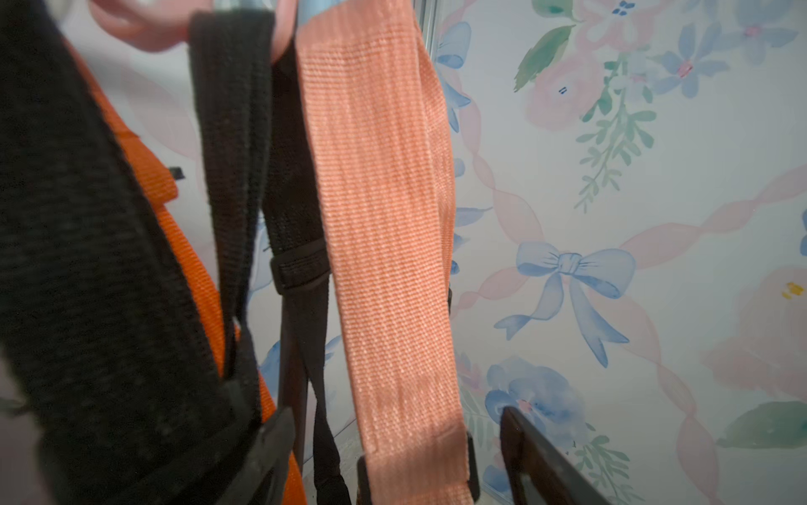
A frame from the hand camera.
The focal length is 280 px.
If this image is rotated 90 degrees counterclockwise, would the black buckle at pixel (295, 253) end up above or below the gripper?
below
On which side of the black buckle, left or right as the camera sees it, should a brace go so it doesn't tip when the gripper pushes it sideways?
left
